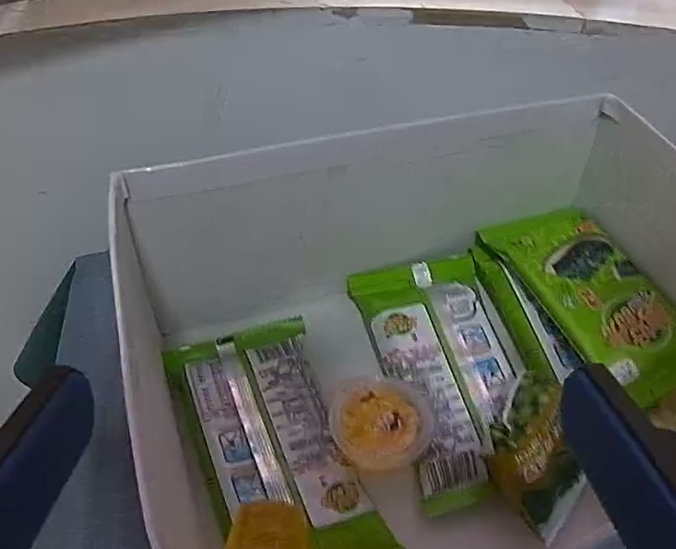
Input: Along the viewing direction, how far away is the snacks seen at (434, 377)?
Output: about 28.6cm
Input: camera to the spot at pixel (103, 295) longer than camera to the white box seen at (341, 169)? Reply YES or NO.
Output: YES
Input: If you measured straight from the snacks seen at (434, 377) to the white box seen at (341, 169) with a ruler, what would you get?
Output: about 11.5cm
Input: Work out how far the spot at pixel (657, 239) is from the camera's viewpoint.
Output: about 29.4cm
